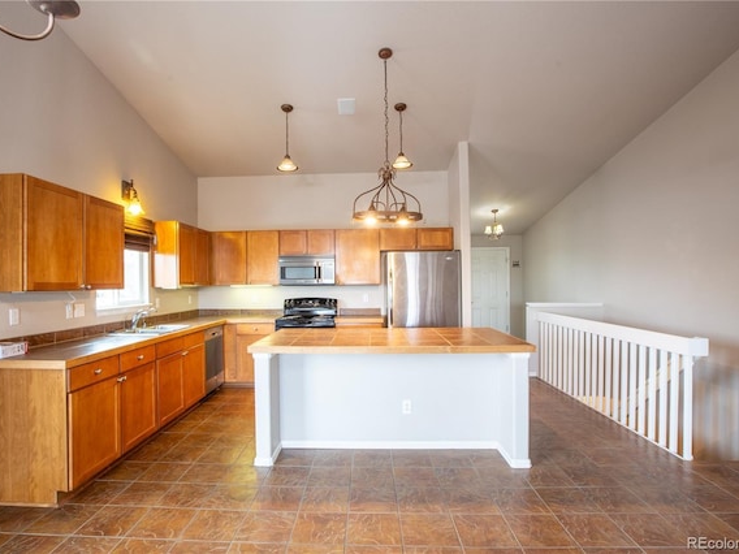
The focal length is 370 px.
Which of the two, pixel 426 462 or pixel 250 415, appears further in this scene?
pixel 250 415

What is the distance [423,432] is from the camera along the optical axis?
299 cm

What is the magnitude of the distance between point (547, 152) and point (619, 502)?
3970 mm

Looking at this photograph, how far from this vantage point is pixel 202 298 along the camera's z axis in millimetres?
5279

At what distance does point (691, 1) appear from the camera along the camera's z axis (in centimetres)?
293

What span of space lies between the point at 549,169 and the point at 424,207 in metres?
1.80

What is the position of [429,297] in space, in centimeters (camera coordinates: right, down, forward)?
(73, 25, 457)

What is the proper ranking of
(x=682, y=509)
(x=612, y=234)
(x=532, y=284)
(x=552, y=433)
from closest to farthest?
(x=682, y=509) → (x=552, y=433) → (x=612, y=234) → (x=532, y=284)

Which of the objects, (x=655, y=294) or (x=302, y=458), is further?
(x=655, y=294)

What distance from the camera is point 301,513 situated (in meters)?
2.17

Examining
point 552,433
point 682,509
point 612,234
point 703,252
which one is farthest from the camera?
point 612,234

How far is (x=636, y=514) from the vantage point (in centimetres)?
218

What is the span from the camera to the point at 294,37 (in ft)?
10.2

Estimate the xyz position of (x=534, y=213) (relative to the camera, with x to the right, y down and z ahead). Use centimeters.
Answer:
(302, -117, 698)

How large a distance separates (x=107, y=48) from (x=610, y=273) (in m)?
6.31

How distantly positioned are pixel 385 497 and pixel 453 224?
3582 millimetres

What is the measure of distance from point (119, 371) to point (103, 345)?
0.24m

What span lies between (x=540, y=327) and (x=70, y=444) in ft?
16.3

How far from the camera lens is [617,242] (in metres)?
5.13

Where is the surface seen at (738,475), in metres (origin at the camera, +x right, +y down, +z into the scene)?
(2.46, 1.33, 2.59)

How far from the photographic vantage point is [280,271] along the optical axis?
4892 mm

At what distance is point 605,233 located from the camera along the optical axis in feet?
17.6

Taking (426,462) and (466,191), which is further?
(466,191)
